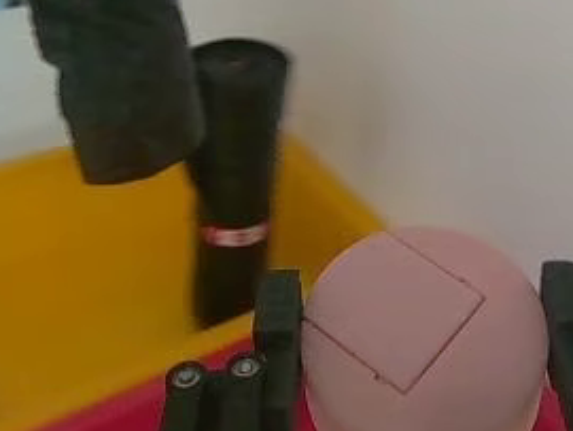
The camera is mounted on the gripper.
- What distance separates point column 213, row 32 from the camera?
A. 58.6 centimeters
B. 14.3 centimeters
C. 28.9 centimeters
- A
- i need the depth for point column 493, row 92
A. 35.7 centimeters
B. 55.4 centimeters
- A
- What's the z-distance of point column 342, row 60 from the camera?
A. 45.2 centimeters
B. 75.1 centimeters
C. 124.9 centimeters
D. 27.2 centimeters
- A
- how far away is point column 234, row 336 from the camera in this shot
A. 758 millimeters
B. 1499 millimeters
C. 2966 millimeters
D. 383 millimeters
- D
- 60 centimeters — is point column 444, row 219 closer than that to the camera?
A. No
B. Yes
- B
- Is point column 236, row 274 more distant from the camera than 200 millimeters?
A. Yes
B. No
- A
